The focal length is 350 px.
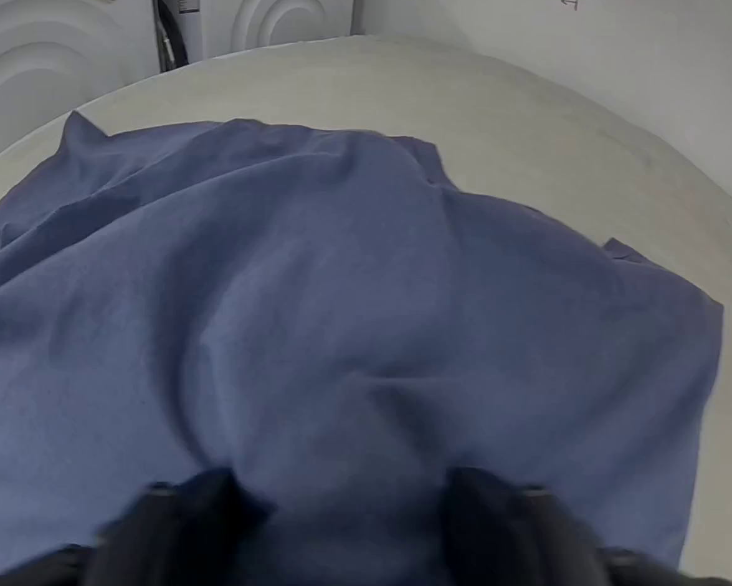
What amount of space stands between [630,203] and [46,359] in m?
0.44

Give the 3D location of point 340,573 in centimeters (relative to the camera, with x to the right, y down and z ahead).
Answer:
(-0.7, 9.6, 9.6)

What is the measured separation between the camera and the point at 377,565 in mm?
100

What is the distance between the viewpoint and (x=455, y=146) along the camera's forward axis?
0.881 ft

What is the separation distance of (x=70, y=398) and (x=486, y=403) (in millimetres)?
187

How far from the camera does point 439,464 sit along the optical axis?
0.423 ft

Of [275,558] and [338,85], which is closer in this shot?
[275,558]

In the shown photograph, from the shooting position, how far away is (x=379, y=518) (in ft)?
0.36

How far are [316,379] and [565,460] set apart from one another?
0.12m

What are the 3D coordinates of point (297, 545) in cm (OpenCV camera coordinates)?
(-2.2, 8.7, 10.1)

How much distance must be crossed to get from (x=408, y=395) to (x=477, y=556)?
7.0 centimetres

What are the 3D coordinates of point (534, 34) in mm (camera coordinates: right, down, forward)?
(480, -722, 758)

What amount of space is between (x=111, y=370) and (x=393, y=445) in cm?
12.6

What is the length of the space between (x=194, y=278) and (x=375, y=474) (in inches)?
4.91

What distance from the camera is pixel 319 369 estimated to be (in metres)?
0.14

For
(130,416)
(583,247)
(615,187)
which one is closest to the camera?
(130,416)

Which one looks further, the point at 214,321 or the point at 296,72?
the point at 296,72

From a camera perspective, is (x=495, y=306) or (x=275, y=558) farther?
(x=495, y=306)

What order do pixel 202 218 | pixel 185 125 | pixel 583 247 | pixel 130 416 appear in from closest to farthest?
pixel 130 416
pixel 202 218
pixel 583 247
pixel 185 125

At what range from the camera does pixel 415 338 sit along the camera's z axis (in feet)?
0.53

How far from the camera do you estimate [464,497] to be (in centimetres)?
10.4

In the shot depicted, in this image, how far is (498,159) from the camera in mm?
265

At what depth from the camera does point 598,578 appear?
5.1 centimetres
